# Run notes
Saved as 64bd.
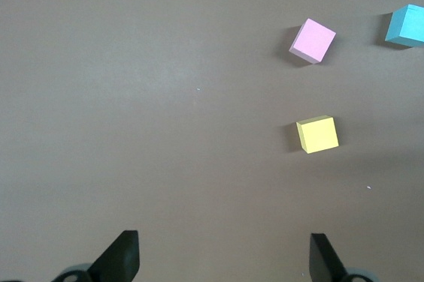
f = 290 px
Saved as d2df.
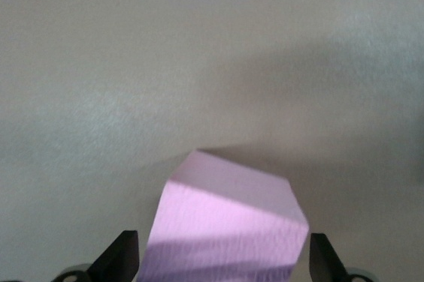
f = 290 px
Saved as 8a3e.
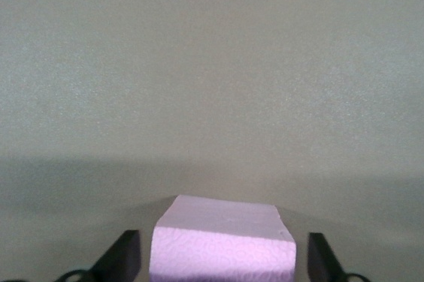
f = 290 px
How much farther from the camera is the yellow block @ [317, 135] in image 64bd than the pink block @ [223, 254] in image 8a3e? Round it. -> 18 inches.
